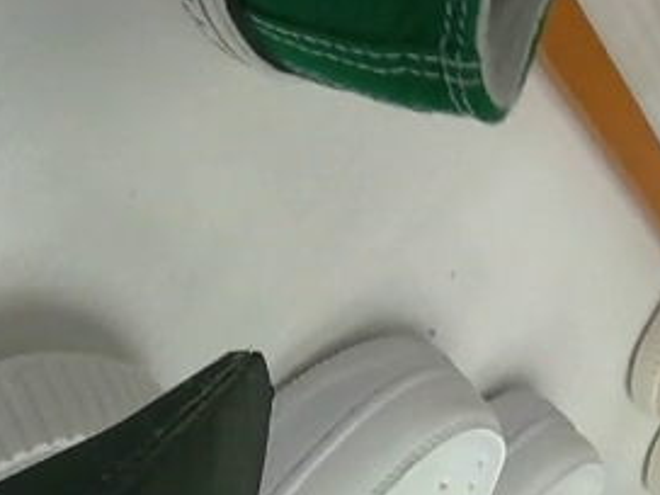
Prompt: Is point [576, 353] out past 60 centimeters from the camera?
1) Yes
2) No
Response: 2)

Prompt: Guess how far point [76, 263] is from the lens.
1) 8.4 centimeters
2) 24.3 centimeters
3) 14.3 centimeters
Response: 2)

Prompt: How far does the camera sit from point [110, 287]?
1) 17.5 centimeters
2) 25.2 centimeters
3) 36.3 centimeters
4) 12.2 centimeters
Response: 2)

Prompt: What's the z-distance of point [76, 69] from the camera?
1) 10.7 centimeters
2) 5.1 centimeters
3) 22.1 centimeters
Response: 3)

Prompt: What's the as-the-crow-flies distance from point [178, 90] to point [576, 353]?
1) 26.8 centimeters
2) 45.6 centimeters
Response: 1)

